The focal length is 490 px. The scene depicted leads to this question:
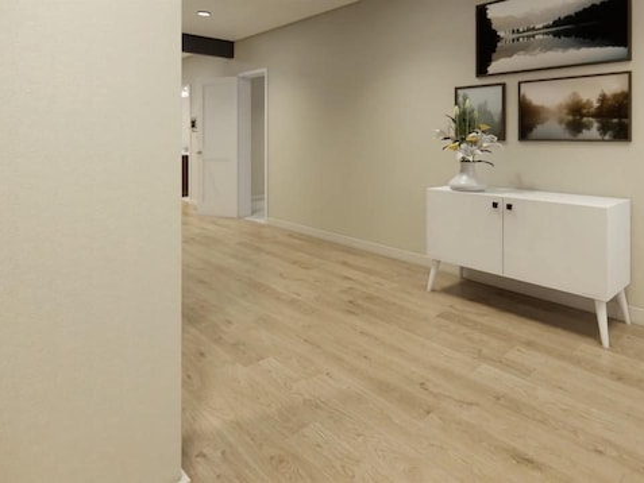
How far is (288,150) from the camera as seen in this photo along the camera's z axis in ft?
19.6

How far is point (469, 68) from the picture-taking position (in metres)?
3.69

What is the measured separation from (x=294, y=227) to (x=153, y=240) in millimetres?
4587

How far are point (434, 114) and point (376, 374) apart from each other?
249 cm

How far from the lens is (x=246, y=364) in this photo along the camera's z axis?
8.21ft

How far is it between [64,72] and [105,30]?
0.15m

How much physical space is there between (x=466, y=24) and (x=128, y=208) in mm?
3227

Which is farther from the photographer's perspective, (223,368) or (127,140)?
(223,368)

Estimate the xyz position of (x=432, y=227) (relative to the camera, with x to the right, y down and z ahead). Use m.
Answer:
(0.80, -0.10, 3.47)

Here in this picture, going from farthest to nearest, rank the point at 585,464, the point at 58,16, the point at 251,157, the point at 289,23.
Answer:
the point at 251,157 > the point at 289,23 > the point at 585,464 > the point at 58,16

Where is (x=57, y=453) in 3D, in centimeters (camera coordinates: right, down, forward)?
(-67, 54, 131)

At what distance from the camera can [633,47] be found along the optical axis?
2757 millimetres

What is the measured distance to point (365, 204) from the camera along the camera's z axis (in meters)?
4.89

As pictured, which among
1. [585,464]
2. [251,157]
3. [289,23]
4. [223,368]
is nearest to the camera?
[585,464]

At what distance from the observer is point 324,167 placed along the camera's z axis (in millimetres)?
5409

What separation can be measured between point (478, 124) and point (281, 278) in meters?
1.95

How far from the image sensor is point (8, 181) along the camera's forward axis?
1176 mm

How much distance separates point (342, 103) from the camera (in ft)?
16.6

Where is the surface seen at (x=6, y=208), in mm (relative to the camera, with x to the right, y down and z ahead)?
(-709, -75, 1180)

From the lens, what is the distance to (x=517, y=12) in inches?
130

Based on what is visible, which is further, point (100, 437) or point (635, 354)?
point (635, 354)

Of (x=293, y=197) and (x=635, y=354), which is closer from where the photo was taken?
(x=635, y=354)

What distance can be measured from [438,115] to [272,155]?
9.04ft
